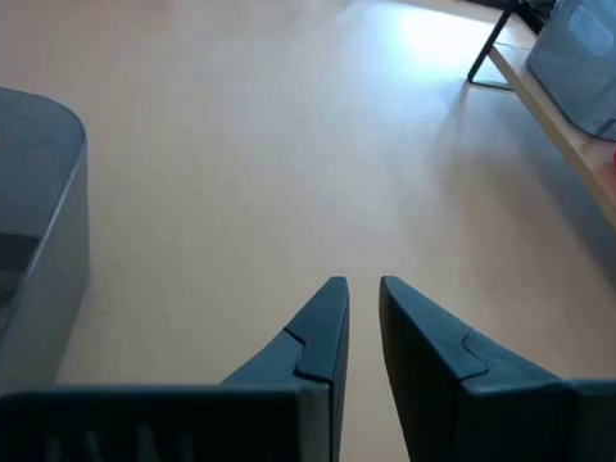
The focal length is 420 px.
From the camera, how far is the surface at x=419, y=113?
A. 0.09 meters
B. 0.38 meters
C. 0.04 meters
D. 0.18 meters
B.
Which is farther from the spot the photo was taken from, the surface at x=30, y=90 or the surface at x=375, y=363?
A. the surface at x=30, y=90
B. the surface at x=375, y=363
A.
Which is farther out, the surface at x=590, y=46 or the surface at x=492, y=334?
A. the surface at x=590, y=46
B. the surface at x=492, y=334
A.
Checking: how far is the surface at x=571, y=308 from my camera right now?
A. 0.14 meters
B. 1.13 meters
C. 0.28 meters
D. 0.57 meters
C.
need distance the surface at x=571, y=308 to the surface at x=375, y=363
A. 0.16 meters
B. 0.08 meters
A.
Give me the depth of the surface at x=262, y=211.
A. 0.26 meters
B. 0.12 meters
A.
